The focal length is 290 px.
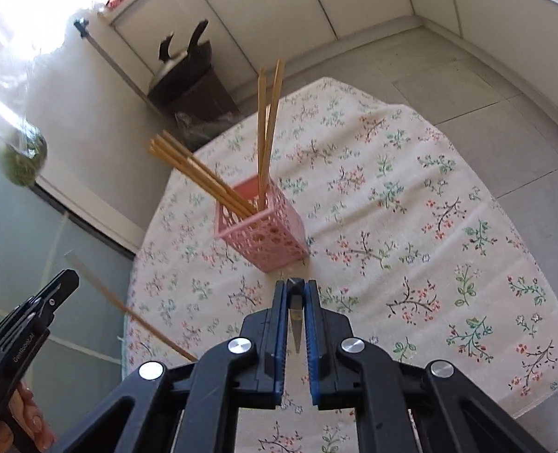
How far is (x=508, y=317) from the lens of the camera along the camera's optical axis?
0.199 meters

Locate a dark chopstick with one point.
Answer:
(296, 322)

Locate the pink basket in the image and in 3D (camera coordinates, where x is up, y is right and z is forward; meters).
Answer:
[264,234], at (-0.008, -0.016, 0.316)

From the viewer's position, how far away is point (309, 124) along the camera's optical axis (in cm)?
49.1

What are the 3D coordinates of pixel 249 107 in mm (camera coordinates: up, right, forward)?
(540, -141, 1214)

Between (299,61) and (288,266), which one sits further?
(299,61)

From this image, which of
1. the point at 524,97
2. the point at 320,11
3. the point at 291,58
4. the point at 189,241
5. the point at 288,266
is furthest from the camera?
the point at 291,58

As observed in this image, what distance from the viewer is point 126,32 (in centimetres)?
89.7

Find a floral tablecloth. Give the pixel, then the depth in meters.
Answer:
(394, 210), 0.327 meters

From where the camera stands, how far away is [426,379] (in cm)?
6.3

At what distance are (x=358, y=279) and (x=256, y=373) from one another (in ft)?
0.843

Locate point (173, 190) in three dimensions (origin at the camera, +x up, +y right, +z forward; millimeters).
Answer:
(79, -238, 608)

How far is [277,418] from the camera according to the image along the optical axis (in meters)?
0.265

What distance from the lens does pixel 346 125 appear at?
434 millimetres

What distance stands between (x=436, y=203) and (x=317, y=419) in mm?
280

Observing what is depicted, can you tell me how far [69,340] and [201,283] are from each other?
10.99 inches

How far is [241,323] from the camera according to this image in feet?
1.169

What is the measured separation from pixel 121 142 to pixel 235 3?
28.13 inches

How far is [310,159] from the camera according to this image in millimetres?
444

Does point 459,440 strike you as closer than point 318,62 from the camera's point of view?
Yes
